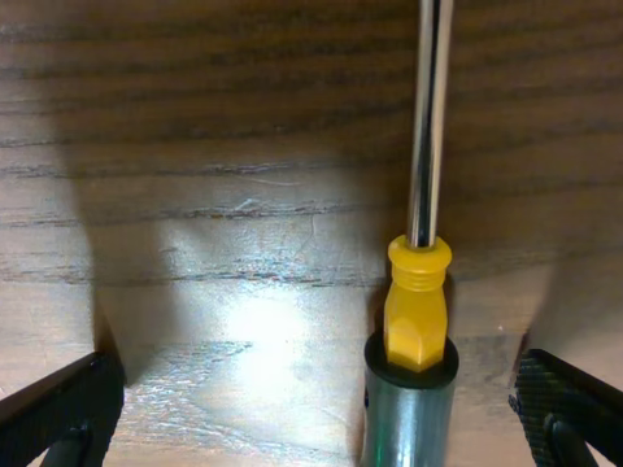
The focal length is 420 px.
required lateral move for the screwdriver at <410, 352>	right
